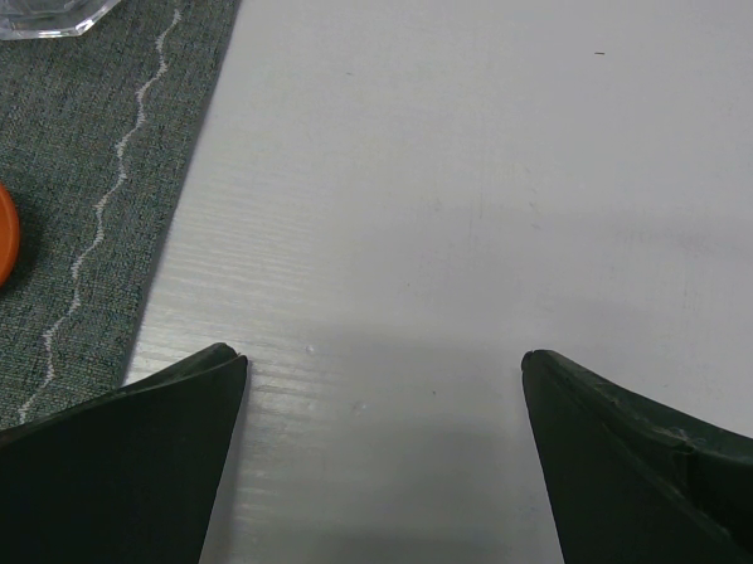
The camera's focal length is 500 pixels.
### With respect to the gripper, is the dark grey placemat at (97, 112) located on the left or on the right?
Left, judging by the image.

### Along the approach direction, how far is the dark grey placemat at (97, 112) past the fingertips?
It's 7.6 cm.

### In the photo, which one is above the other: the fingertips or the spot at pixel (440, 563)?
In the photo, the fingertips are above the spot at pixel (440, 563).

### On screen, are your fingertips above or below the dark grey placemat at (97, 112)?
In the photo, the fingertips are below the dark grey placemat at (97, 112).

